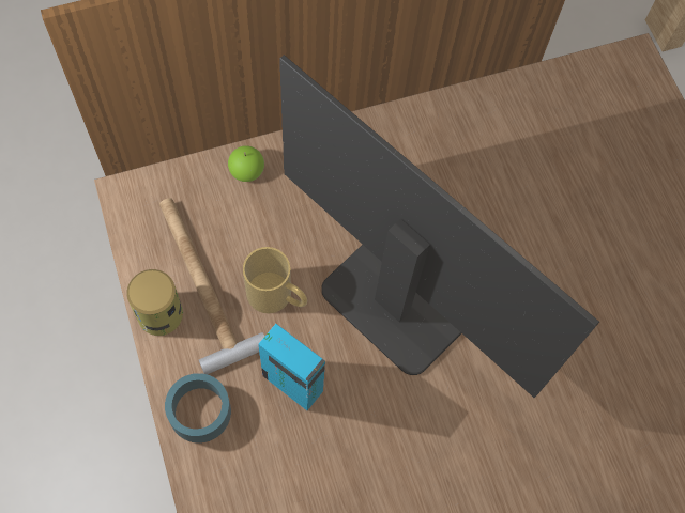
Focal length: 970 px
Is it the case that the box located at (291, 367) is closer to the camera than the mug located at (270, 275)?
Yes.
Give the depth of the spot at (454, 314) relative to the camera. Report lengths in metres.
1.44
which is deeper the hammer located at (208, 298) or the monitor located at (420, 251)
hammer
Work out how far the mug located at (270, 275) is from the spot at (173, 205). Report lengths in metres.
0.20
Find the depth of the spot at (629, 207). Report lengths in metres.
1.67
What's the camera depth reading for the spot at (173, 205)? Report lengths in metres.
1.62
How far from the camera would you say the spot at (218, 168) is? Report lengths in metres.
1.67
